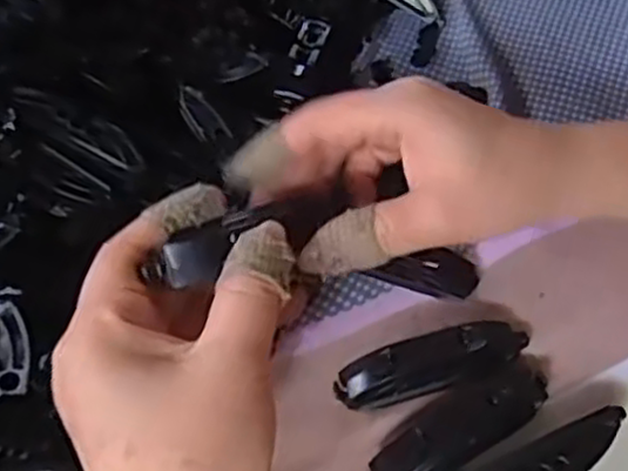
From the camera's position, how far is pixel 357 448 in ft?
1.089

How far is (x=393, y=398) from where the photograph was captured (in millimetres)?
336

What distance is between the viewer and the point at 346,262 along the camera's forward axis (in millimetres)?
293

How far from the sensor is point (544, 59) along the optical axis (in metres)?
0.452

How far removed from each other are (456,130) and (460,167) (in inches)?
0.54

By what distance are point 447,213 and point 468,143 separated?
2.7 cm

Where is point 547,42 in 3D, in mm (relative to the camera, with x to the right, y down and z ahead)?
(144, -117, 458)

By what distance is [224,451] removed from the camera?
0.787ft

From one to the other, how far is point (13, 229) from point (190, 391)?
13.9 cm

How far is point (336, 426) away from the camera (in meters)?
0.338

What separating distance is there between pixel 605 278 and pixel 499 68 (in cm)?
15.0

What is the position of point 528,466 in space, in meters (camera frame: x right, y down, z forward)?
(0.083, 0.087, 0.299)

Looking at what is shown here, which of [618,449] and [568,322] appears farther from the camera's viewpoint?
[568,322]

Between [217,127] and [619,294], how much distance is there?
0.202m

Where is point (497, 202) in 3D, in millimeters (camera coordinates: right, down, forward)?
(70, -12, 292)

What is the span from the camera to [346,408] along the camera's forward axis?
34.0 centimetres

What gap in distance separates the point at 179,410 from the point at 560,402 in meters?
0.162

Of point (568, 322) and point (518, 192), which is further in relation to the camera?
point (568, 322)

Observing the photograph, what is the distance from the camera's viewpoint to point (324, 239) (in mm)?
293

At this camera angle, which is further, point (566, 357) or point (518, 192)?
point (566, 357)

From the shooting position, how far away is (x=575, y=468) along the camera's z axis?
0.297m
